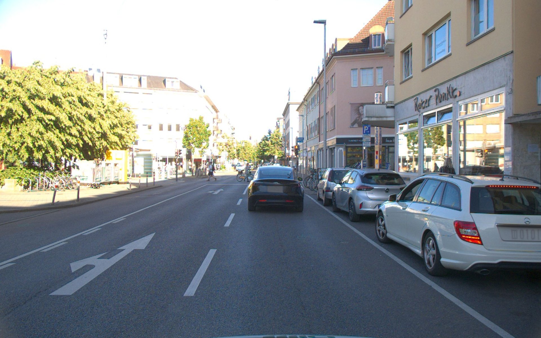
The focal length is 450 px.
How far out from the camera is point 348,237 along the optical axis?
32.3ft

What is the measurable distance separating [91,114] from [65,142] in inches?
129

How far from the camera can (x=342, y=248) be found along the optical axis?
28.2 ft

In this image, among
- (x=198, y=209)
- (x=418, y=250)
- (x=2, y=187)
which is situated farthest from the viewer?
(x=2, y=187)

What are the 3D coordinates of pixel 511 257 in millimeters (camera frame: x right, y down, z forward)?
(2935, 1079, 5646)

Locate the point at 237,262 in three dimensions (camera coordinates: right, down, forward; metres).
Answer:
(-0.59, 1.45, 7.18)

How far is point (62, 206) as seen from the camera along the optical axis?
57.0 feet

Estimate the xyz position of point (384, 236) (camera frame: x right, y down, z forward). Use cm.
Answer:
(224, 137, 932)

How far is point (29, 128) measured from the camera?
23806mm

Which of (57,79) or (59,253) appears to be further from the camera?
(57,79)

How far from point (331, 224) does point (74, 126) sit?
20649 millimetres

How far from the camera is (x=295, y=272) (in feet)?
21.9

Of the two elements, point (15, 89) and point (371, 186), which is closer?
point (371, 186)

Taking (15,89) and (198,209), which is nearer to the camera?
(198,209)

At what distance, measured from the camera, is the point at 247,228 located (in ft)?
36.1

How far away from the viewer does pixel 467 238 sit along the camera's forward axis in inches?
230

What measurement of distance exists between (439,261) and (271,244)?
11.3 ft

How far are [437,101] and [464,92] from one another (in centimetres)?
241

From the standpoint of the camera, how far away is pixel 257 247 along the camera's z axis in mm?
8528

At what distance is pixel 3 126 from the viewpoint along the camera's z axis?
78.4ft

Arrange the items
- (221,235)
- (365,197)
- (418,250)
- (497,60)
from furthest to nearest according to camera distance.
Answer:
(497,60)
(365,197)
(221,235)
(418,250)

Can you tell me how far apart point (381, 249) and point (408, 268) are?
4.99 feet

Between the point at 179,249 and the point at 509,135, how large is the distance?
32.1 ft
